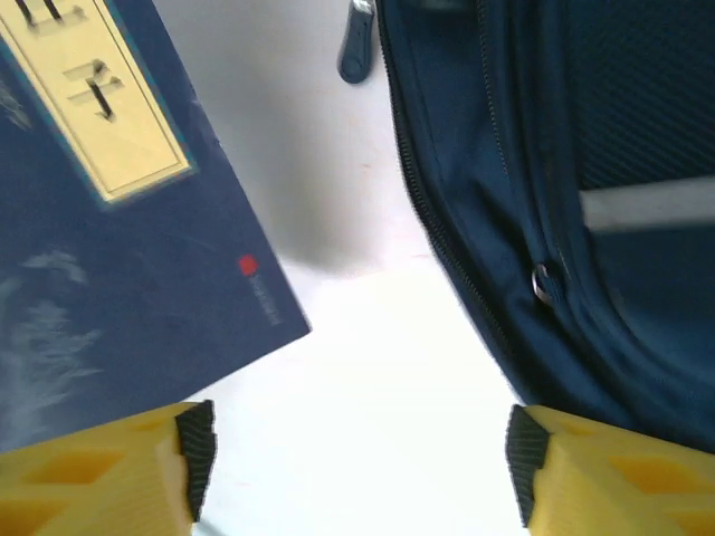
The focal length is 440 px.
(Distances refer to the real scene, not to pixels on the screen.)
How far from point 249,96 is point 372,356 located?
13.8 centimetres

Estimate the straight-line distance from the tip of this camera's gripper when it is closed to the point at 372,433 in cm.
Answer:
14.0

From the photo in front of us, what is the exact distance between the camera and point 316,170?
20.1 centimetres

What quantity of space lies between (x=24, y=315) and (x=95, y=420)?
4.5cm

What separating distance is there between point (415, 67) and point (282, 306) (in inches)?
3.91

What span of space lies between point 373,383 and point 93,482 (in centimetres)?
16.3

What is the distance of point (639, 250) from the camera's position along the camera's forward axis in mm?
103

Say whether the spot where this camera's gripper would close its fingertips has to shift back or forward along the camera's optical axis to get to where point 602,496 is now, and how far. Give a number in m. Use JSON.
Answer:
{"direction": "back", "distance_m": 0.034}

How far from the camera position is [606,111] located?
9.7cm

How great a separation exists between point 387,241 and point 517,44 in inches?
3.82

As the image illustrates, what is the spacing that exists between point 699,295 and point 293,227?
0.161 metres

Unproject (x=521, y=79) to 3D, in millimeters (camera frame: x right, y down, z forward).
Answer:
(44, -49, 114)

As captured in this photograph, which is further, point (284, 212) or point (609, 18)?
point (284, 212)

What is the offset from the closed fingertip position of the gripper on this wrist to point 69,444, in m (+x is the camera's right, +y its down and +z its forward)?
(-0.048, -0.005, -0.022)

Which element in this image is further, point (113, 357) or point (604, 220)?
point (113, 357)

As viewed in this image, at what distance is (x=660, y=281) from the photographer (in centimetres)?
10.3

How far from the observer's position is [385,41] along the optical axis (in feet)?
0.507

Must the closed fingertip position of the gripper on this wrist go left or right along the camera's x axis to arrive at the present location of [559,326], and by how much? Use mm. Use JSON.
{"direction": "right", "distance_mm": 59}

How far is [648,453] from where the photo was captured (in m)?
0.070

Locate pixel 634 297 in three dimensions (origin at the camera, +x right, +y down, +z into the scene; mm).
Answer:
(69, 8, 107)

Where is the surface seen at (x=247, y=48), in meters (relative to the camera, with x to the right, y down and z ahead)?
(-0.049, -0.101, 0.201)

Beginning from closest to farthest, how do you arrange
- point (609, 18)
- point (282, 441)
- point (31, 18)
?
point (609, 18)
point (31, 18)
point (282, 441)

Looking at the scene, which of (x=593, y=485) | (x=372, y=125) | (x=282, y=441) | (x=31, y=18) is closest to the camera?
(x=593, y=485)

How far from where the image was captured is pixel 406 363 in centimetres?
20.4

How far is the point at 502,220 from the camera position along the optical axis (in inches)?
5.36

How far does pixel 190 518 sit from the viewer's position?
0.084 meters

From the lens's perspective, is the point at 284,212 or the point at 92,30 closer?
the point at 92,30
